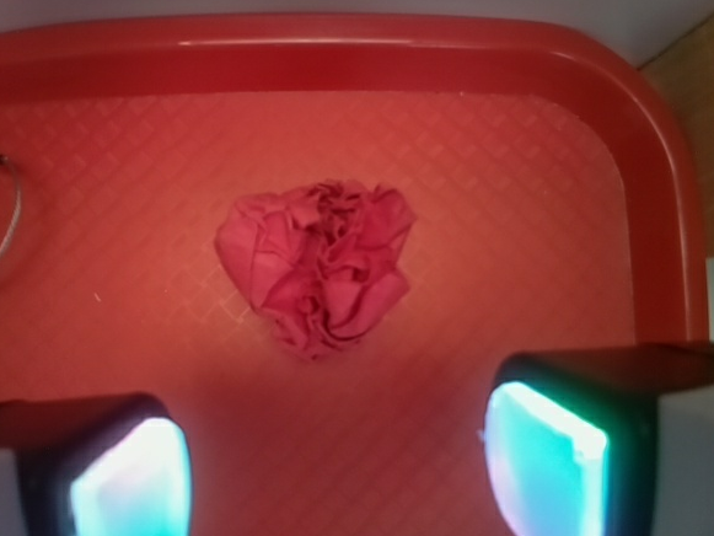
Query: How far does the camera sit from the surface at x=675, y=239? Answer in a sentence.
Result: The surface at x=675, y=239 lies at roughly 0.128 m from the camera.
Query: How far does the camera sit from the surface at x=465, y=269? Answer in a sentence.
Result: The surface at x=465, y=269 lies at roughly 0.136 m from the camera.
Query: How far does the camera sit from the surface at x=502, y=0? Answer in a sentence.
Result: The surface at x=502, y=0 lies at roughly 0.117 m from the camera.
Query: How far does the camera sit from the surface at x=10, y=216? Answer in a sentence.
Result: The surface at x=10, y=216 lies at roughly 0.122 m from the camera.
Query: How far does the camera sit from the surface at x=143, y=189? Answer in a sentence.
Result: The surface at x=143, y=189 lies at roughly 0.127 m from the camera.
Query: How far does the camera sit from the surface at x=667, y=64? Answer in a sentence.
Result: The surface at x=667, y=64 lies at roughly 0.133 m from the camera.
